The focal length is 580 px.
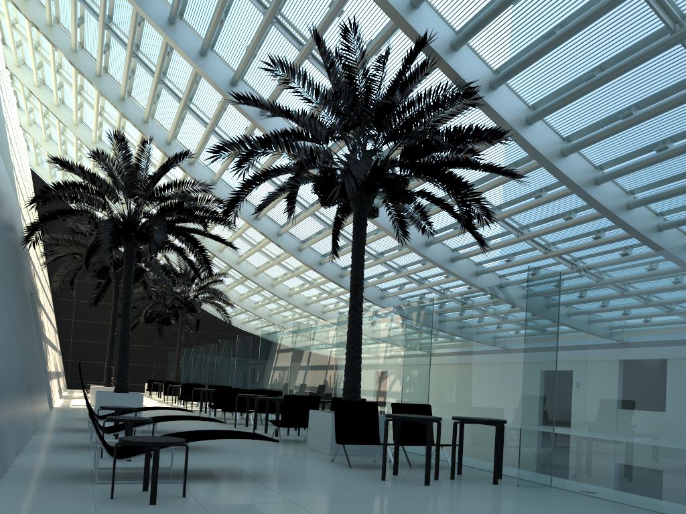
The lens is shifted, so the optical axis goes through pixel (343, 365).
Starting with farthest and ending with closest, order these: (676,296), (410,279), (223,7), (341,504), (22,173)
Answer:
(22,173) > (410,279) > (223,7) > (676,296) > (341,504)

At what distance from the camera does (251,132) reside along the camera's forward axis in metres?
16.1

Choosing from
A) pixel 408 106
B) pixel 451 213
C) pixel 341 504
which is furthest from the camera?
pixel 451 213

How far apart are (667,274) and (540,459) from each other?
252cm

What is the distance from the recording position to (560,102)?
9.93m

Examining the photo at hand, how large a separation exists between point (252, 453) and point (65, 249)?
12.2 meters

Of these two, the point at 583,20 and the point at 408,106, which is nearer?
the point at 583,20

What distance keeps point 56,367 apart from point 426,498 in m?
22.2

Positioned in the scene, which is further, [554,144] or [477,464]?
[554,144]

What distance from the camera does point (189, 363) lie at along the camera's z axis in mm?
30417

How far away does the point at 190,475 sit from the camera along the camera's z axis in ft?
20.9

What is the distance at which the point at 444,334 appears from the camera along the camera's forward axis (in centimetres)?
944

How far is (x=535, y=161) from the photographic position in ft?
38.1

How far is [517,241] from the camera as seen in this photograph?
1471cm

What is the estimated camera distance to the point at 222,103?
1562cm

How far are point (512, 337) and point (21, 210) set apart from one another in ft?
50.2

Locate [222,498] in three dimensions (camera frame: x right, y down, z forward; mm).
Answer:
(-1075, 1193, 5220)

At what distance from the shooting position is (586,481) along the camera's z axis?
6628 millimetres

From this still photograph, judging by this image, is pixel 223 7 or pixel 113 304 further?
pixel 113 304

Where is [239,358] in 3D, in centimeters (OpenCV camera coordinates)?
(-354, -25, 1997)

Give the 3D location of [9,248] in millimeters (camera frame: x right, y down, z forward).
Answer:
(-6206, -2180, 10876)

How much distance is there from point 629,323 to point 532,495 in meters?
2.13

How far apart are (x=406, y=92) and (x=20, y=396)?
22.8ft
